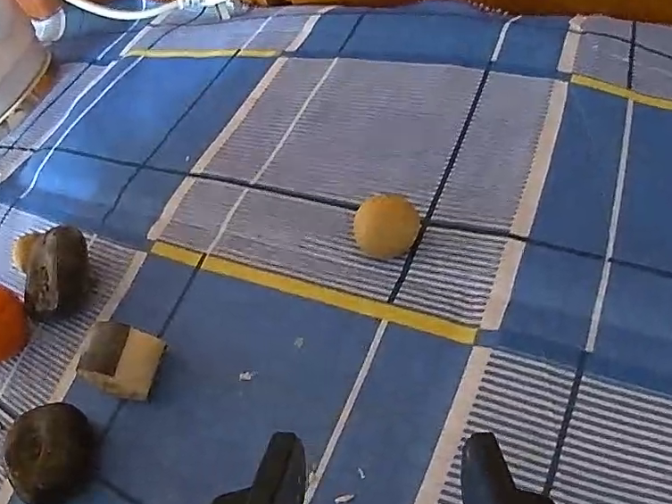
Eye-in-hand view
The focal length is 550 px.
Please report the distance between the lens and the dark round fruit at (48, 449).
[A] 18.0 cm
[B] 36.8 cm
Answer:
A
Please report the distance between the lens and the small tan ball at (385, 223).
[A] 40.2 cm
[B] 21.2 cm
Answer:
B
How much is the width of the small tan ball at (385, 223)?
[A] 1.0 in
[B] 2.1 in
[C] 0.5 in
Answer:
A
